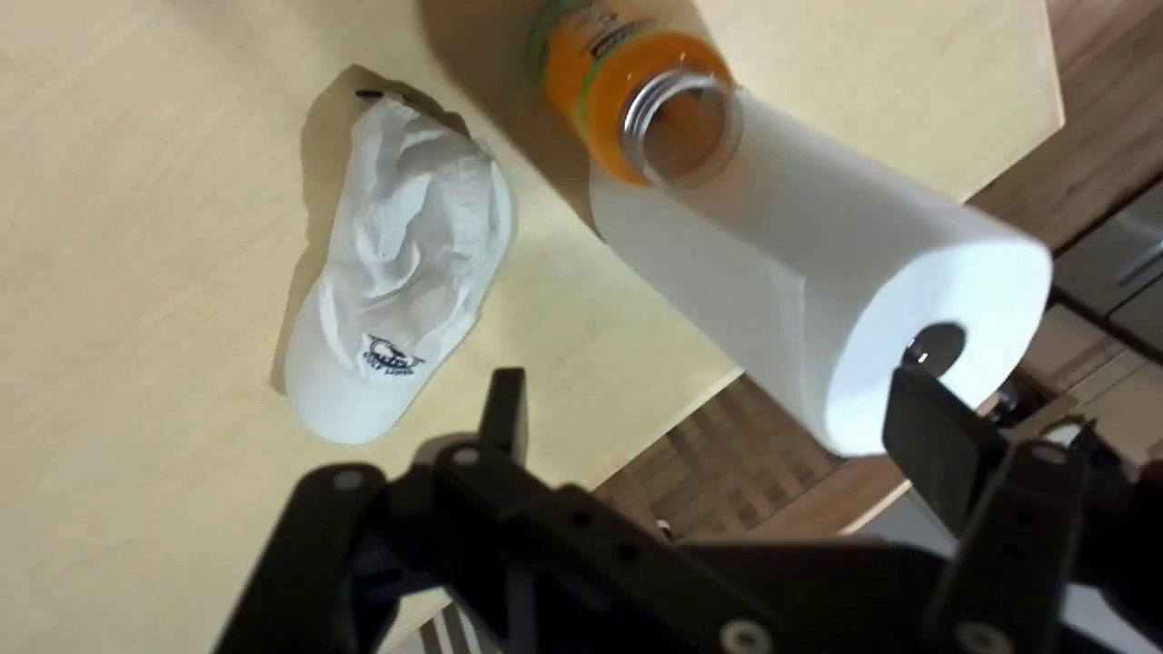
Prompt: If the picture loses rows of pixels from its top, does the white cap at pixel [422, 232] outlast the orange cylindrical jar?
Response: Yes

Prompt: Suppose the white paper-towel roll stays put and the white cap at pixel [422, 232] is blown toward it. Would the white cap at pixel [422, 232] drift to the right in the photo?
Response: Yes

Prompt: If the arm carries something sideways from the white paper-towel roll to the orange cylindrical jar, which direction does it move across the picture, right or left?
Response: Left

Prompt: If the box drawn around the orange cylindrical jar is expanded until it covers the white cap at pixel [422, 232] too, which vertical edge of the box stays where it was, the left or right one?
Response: Right

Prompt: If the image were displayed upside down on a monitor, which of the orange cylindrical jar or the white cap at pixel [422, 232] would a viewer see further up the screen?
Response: The white cap

